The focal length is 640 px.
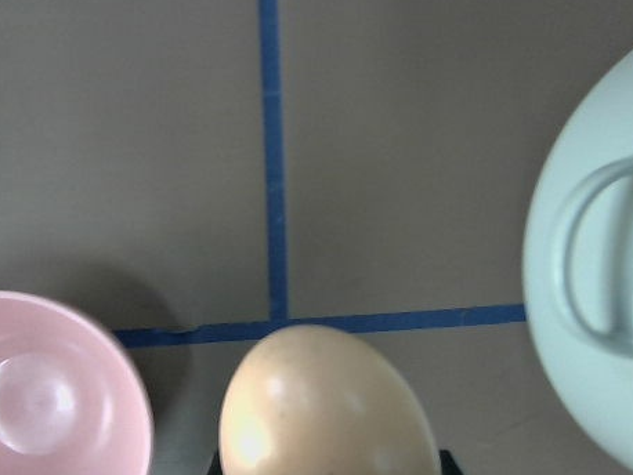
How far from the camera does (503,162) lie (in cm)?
33.4

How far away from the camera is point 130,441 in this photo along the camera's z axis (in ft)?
1.009

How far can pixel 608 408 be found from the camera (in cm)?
28.3

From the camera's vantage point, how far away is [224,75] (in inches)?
12.38

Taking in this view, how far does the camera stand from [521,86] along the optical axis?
0.331 metres

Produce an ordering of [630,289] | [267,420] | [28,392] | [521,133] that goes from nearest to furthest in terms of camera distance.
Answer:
[267,420], [630,289], [28,392], [521,133]

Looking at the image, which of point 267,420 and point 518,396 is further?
point 518,396

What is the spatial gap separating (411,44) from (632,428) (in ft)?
0.665

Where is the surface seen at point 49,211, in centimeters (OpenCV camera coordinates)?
(-13.2, -1.3, 31.0)

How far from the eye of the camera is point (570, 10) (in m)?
0.331

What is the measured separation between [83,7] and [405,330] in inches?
8.92

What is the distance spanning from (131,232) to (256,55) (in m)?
0.107

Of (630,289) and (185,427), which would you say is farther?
(185,427)

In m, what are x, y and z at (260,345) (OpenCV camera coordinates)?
(-0.014, 0.026, 0.153)

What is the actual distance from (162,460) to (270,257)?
12.1cm

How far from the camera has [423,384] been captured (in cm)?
34.0

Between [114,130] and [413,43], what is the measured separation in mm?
154

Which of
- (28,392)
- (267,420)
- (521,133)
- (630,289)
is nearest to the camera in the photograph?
(267,420)

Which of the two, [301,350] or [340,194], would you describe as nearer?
[301,350]

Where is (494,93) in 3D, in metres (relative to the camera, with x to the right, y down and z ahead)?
(0.089, -0.073, 0.330)

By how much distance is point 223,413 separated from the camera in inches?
5.86

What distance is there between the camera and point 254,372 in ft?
0.478

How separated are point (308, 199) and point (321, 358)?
0.186 metres
